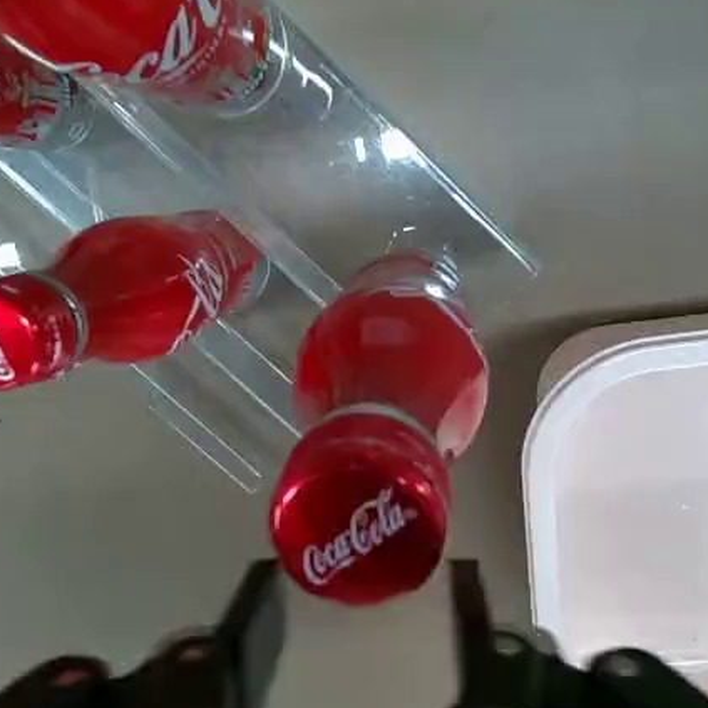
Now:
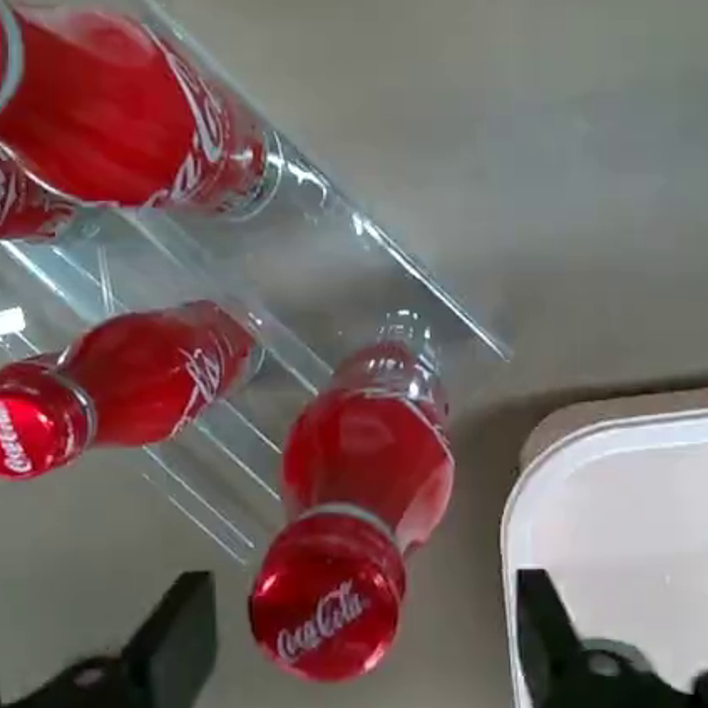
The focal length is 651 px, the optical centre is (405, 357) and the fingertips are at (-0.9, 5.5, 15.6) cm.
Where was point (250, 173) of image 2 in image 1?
[251, 54]
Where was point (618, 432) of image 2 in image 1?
[647, 351]
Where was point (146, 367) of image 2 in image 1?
[142, 272]
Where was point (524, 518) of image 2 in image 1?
[550, 439]
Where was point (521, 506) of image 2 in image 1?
[547, 426]
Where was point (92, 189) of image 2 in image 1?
[69, 48]
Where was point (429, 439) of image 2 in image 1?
[463, 340]
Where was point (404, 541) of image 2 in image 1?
[443, 447]
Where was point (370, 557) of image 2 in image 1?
[411, 460]
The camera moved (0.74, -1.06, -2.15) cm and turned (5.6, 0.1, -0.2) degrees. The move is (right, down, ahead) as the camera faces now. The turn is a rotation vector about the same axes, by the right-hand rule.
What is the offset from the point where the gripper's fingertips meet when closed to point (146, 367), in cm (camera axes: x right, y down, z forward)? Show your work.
Same point in image 1: (142, 272)
Lens distortion: small
With the camera's turn undone = (142, 272) rotated by (-5.6, -0.1, 0.2) degrees = (143, 335)
Shift in y = 335 − 367 = -32 px
Pixels from centre = 335 − 357 = -22 px
Depth = (focal length × move down − pixels from centre × move ahead) ÷ shift = (651 × (-1.06) − (-22) × (-2.15)) ÷ (-32) = (-690.06 − 47.3) ÷ (-32) = -737.36 ÷ (-32) = 23.0 cm
Right of the camera = (x − centre x) × depth ÷ focal length = (146 − 405) × 23.0 ÷ 651 = -9.2 cm
Down from the camera = (y − centre y) × depth ÷ focal length = (367 − 357) × 23.0 ÷ 651 = 0.4 cm
From the fingertips = (right, down, depth) − fingertips = (-9.2, 0.4, 23.0) − (-0.9, 5.5, 15.6) = (-8.3, -5.1, 7.4) cm
Between the fingers? no
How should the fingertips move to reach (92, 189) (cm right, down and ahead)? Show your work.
Same point in image 1: (69, 48)
Lens distortion: small
With the camera's turn undone = (69, 48) rotated by (-5.6, -0.1, 0.2) degrees = (82, 121)
Shift in y = 121 − 189 = -68 px
Pixels from centre = 121 − 357 = -236 px
Depth = (focal length × move down − pixels from centre × move ahead) ÷ shift = (651 × (-1.06) − (-236) × (-2.15)) ÷ (-68) = (-690.06 − 507.4) ÷ (-68) = -1197.46 ÷ (-68) = 17.6 cm
Right of the camera = (x − centre x) × depth ÷ focal length = (92 − 405) × 17.6 ÷ 651 = -8.5 cm
Down from the camera = (y − centre y) × depth ÷ focal length = (189 − 357) × 17.6 ÷ 651 = -4.5 cm
From the fingertips = (right, down, depth) − fingertips = (-8.5, -4.5, 17.6) − (-0.9, 5.5, 15.6) = (-7.6, -10.0, 2.0) cm
Between the fingers? no
